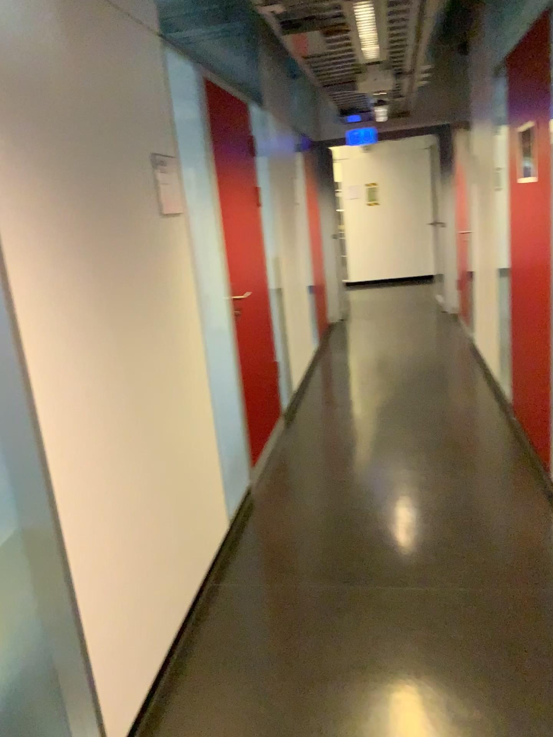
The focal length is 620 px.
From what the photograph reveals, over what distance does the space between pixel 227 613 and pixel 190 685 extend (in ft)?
1.16

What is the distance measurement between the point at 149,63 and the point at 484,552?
2.33 m

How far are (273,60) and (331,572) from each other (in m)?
3.70

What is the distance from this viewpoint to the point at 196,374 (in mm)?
2611

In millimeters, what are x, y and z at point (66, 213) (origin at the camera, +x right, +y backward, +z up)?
(-549, -1617, 387)

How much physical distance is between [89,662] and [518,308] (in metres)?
2.59

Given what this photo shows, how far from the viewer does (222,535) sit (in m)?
2.84

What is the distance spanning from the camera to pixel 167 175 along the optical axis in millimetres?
2387

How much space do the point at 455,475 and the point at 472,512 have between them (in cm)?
41

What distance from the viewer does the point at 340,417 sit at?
169 inches

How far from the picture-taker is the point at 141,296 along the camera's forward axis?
209 cm

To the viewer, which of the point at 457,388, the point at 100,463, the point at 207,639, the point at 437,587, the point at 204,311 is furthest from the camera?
the point at 457,388

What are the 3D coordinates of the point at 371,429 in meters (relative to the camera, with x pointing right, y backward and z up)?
(0.63, -4.01, -0.45)

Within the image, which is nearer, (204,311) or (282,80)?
(204,311)

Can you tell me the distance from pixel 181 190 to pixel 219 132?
83 centimetres

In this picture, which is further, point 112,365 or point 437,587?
point 437,587

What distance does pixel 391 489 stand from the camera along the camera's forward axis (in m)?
3.15

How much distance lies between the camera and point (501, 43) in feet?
11.8

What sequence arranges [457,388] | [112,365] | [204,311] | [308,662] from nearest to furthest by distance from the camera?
1. [112,365]
2. [308,662]
3. [204,311]
4. [457,388]

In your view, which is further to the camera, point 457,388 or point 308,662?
point 457,388

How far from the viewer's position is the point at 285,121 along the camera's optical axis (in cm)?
484

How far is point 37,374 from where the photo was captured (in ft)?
4.74

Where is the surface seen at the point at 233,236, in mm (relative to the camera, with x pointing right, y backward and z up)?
(-233, -3424, 692)
